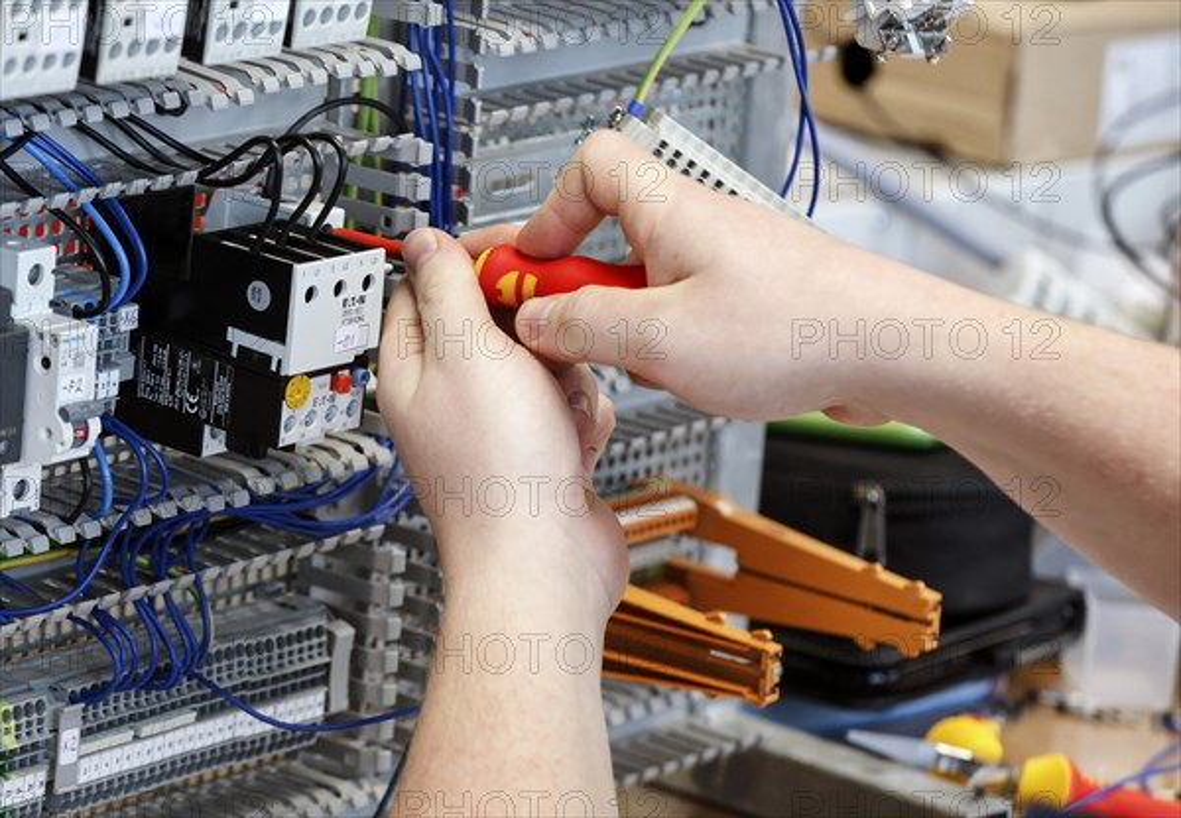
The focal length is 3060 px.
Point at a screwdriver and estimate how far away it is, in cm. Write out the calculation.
Pixel: (526, 272)
Edges: (333, 233), (644, 284)
Size in the image = √((644 − 333)² + (284 − 233)²) = 315 px
True size ≈ 12.7 cm
Depth = focal length × true size ÷ size in the image = 3060 × 12.7 ÷ 315 = 123.4 cm
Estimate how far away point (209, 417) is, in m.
1.300
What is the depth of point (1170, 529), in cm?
110.9
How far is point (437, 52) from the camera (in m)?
1.402
